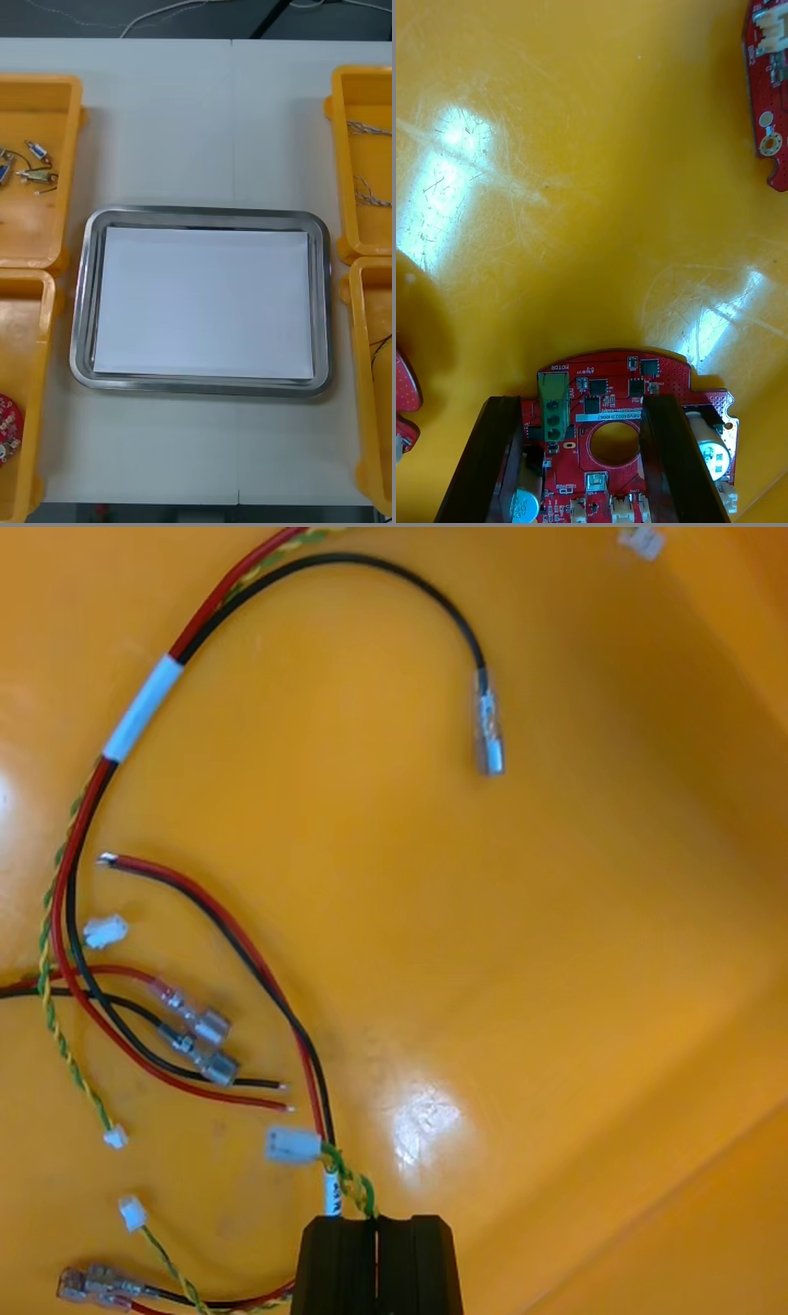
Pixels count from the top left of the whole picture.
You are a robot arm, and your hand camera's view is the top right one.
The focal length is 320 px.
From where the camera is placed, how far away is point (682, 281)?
104 mm

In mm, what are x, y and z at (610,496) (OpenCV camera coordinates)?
(10, 92, 121)

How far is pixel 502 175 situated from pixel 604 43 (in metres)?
0.04

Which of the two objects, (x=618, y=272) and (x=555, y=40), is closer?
(x=555, y=40)

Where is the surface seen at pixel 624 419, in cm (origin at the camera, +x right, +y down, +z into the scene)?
(1.5, 6.0, 11.5)

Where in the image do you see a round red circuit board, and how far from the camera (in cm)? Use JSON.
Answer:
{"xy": [610, 393], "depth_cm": 11.3}

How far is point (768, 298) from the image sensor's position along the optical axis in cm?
10.7

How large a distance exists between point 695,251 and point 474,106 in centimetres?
7.6

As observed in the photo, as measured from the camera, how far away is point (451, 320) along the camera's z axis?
10.6cm

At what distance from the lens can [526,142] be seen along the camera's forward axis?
89 millimetres

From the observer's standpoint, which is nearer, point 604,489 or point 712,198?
point 712,198

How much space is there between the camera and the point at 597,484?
0.12m

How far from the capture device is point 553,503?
0.396ft

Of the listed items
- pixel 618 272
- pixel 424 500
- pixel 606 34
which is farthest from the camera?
pixel 424 500

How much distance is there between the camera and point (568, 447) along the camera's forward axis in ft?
0.38

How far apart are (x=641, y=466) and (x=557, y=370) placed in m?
0.05

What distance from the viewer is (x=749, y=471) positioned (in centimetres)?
13.5

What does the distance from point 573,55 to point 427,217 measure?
2.39 inches
